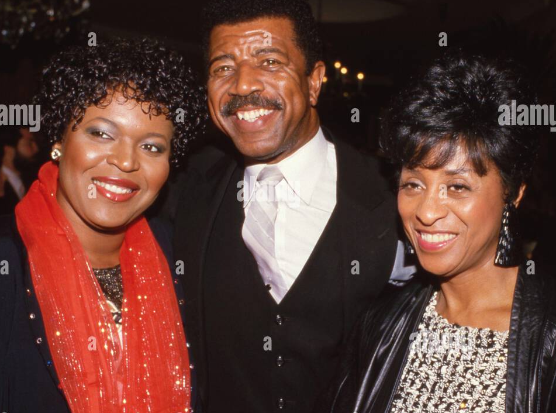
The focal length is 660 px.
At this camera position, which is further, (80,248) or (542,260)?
(542,260)

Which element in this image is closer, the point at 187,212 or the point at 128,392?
the point at 128,392

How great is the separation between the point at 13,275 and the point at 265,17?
104 cm

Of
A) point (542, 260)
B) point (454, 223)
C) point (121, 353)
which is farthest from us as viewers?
point (542, 260)

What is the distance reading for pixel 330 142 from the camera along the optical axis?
2.20 meters

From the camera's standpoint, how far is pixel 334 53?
23.8 ft

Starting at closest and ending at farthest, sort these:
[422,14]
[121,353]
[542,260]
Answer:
[121,353]
[542,260]
[422,14]

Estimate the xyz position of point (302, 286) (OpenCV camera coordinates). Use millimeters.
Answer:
(72, 235, 1928)

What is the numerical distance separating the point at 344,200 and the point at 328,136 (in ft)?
1.10

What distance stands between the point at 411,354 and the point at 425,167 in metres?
0.47

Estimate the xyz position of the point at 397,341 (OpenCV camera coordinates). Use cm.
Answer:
(30, 34, 166)

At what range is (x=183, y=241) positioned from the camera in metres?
2.08

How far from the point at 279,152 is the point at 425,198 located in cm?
62

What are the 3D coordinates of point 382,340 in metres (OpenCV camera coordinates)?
(0.27, 0.34, 1.68)

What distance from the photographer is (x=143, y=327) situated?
1860mm

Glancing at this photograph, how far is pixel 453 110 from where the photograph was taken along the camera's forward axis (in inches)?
59.1

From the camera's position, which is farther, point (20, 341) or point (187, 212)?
point (187, 212)

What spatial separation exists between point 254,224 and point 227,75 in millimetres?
468

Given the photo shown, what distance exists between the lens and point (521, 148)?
1.49 meters

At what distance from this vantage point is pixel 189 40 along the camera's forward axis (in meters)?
9.21

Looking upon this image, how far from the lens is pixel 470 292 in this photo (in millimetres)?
1607

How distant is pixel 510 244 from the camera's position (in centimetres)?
155

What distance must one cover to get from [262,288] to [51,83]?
841 mm
